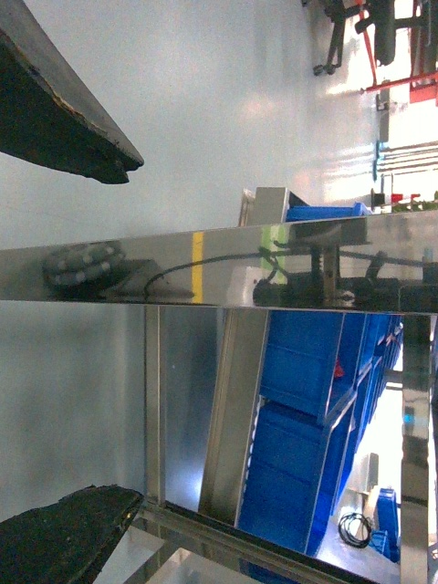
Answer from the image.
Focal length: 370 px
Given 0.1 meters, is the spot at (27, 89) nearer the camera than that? yes
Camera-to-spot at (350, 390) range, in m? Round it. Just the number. 1.05
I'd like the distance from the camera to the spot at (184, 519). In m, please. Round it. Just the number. 0.86
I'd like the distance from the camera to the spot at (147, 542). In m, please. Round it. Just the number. 0.84
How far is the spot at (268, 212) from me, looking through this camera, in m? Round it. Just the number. 0.80
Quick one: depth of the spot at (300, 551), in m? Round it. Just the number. 0.82
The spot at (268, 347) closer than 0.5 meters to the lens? no
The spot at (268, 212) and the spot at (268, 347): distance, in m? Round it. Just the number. 0.31
